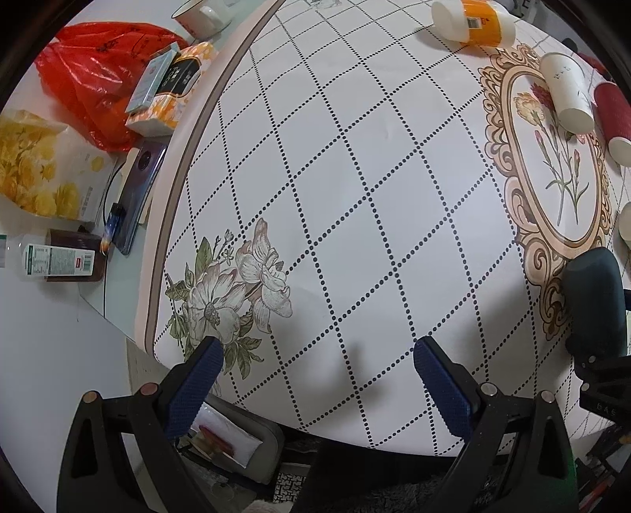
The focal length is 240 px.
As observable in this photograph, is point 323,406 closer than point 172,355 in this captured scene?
Yes

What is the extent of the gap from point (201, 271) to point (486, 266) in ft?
0.846

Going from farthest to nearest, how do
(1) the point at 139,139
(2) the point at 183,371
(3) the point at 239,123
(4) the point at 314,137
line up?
(1) the point at 139,139, (3) the point at 239,123, (4) the point at 314,137, (2) the point at 183,371

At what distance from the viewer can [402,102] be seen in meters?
0.178

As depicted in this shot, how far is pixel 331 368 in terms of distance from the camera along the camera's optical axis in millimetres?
188

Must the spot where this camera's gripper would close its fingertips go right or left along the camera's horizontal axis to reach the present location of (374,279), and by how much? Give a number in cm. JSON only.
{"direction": "right", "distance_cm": 4.5}

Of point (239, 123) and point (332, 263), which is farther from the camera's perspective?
point (239, 123)

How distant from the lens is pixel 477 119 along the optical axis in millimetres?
159

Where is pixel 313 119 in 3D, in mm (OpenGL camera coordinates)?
(-3, 140, -198)

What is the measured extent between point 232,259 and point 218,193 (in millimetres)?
70

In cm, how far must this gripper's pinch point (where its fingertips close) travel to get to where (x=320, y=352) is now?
7.0

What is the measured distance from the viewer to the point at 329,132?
19.4cm

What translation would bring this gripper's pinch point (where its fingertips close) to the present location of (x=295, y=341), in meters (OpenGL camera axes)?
(-0.017, -0.027, -0.066)

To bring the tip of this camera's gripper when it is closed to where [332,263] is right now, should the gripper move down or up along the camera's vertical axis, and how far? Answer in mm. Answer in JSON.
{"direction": "up", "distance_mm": 38}

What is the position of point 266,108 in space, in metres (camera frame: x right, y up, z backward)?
(-0.053, 0.167, -0.211)

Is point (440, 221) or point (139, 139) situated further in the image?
point (139, 139)

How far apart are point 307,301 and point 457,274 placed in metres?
0.122

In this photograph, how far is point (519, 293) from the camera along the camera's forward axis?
15.1 centimetres

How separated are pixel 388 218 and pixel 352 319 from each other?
85mm

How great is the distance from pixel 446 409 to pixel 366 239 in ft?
0.448

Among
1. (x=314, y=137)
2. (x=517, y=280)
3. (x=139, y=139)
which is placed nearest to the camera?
(x=517, y=280)

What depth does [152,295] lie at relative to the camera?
24.1 centimetres

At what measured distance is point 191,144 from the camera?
23.2cm

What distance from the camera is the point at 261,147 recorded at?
21.0 centimetres

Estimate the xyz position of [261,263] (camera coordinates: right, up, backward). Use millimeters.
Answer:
(-48, 4, -205)

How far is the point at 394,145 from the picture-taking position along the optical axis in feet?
0.591

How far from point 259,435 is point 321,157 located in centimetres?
63.3
